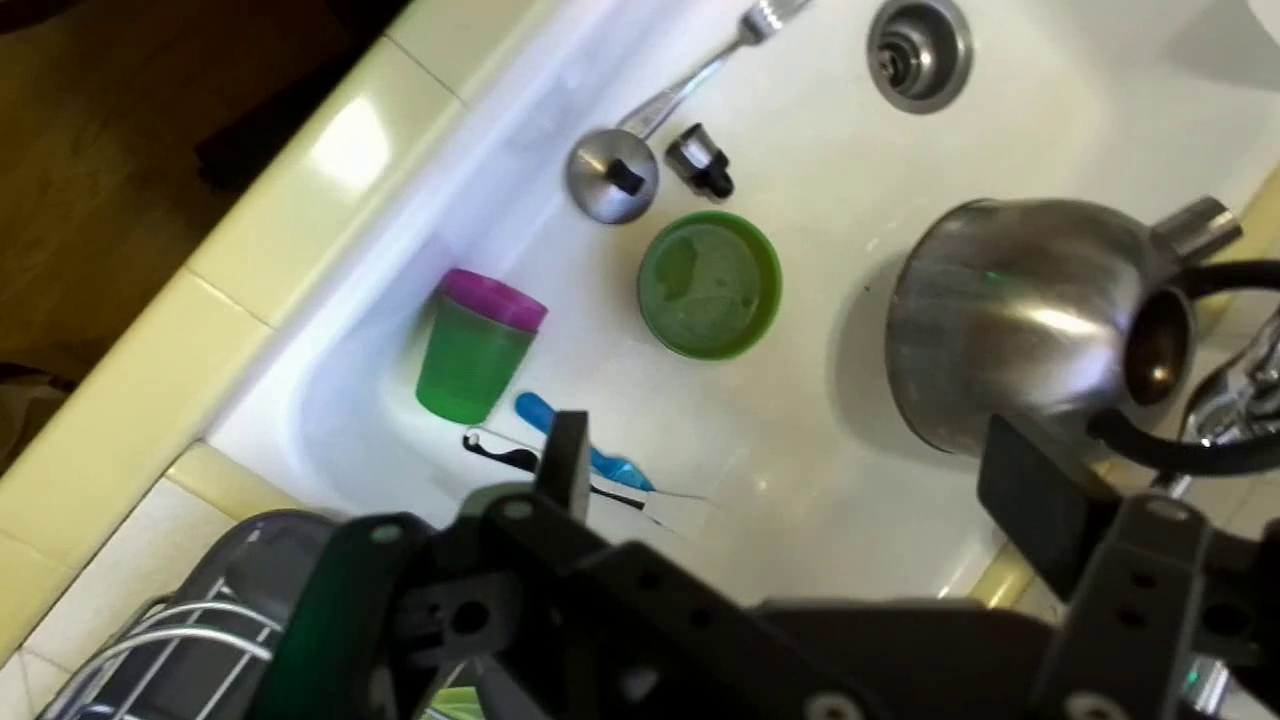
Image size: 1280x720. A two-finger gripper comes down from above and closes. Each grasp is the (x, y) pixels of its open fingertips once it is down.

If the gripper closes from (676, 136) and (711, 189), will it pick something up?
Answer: No

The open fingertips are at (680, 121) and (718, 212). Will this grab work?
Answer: No

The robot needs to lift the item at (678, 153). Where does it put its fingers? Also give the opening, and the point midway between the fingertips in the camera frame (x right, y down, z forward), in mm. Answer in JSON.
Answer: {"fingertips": [[665, 190], [719, 133]], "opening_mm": 68, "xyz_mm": [39, -167, 606]}

